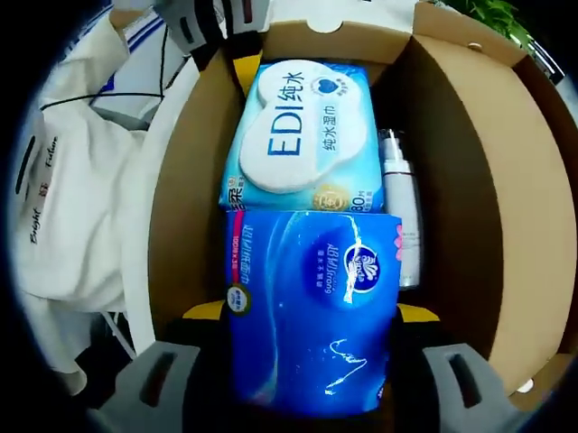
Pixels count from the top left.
[request] Range to the spot at pixel (x=387, y=188), in cm?
[reply] 12.2 cm.
[request] Determine the distance from the spot at pixel (x=387, y=188) to the spot at pixel (x=411, y=178). (in cm)
[reply] 2.1 cm.
[request] How far is the spot at pixel (x=266, y=232) from me, looking through this camera, in cm?
[reply] 8.6 cm.
[request] At what distance from the camera does the spot at pixel (x=315, y=310) appear, in cm?
[reply] 8.1 cm.
